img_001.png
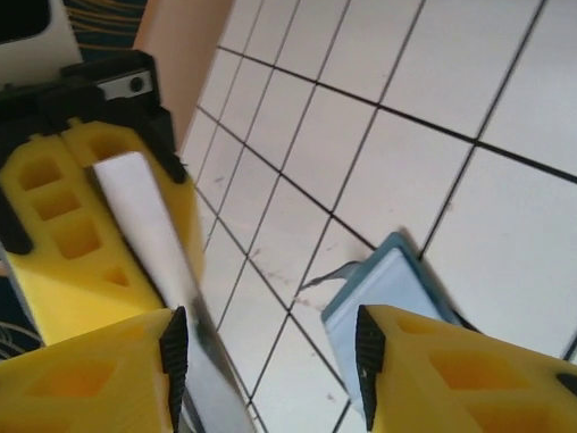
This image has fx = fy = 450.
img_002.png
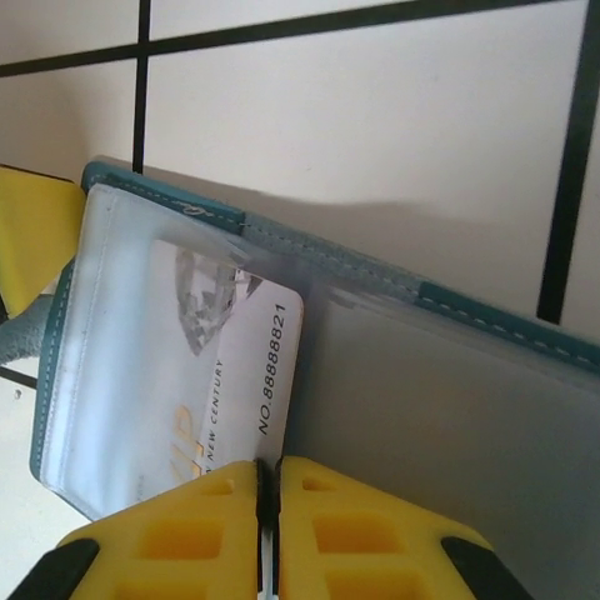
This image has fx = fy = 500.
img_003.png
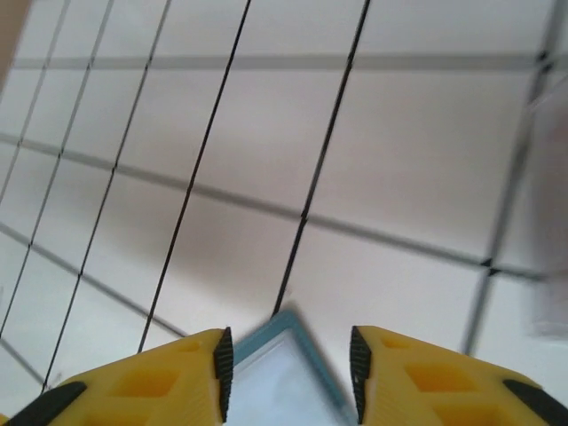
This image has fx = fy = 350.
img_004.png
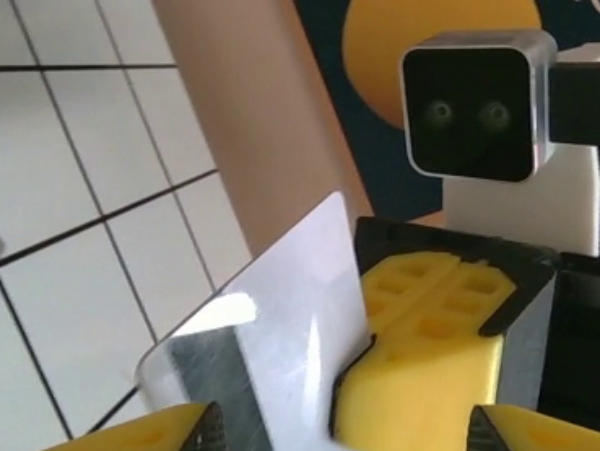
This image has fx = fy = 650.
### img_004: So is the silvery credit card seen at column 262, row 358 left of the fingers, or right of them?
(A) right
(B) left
B

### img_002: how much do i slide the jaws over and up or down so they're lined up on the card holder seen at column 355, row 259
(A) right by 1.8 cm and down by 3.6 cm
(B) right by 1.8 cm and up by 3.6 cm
B

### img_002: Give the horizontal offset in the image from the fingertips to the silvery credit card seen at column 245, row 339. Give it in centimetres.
left by 0.5 cm

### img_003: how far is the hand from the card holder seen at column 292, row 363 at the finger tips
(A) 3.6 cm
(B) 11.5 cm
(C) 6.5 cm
B

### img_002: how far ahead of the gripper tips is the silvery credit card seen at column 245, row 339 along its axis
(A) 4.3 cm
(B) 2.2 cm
B

